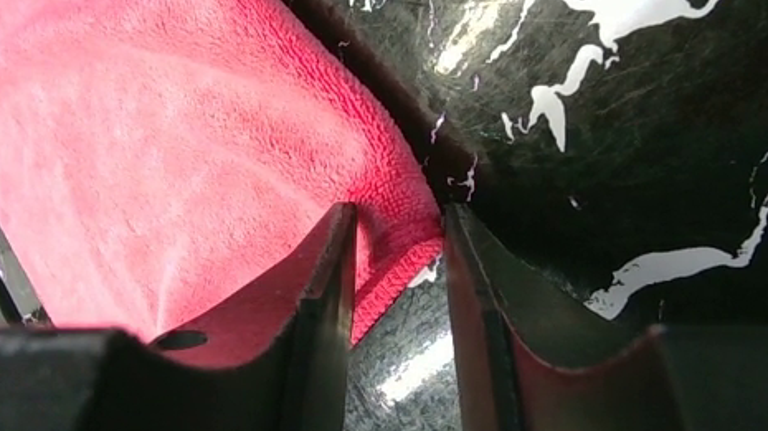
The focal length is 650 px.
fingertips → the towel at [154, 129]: 11.6 cm.
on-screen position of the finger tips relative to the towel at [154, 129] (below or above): Below.
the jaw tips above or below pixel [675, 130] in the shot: Below.
